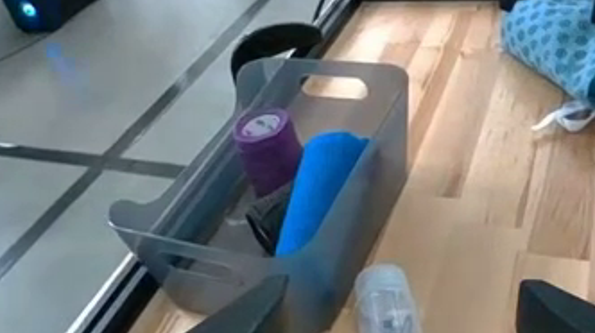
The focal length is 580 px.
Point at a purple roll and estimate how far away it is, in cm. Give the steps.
Position in the image: (266, 138)
Edge pixels: (242, 159), (297, 137)
Apparent span = √((297 − 242)² + (159 − 137)²) = 59 px
Real span ≈ 4.4 cm
Depth = focal length × real span ÷ apparent span = 580 × 4.4 ÷ 59 = 43.3 cm
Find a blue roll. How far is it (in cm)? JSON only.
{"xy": [334, 151], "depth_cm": 36.3}
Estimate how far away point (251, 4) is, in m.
3.047
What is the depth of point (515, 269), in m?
0.368
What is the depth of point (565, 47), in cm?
47.3
